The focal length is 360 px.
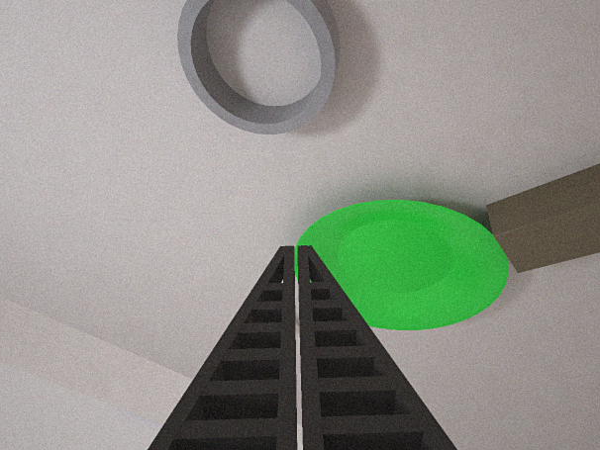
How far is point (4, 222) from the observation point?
1.379 feet

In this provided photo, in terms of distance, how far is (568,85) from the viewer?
0.20 metres

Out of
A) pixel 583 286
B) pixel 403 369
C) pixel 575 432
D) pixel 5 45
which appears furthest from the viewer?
pixel 575 432

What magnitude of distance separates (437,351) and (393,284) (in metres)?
0.14

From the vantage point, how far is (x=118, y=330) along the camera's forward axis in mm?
583

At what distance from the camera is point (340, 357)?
69mm

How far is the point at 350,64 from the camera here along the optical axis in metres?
0.22

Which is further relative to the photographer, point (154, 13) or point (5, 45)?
point (5, 45)

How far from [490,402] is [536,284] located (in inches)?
10.69

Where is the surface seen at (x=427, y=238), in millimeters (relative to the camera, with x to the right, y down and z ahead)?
(107, 12, 305)

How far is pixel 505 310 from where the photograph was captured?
0.36m

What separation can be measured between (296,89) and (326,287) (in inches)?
7.13

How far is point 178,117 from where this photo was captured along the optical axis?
10.69 inches

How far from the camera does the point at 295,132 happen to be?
0.26 meters

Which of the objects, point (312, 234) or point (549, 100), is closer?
point (549, 100)

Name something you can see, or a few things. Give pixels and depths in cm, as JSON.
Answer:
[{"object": "block", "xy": [559, 219], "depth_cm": 23.1}, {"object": "plate", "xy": [409, 262], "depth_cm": 33.0}]

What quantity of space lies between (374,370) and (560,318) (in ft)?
1.23

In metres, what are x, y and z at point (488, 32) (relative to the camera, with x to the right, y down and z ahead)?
(0.101, -0.104, 0.194)
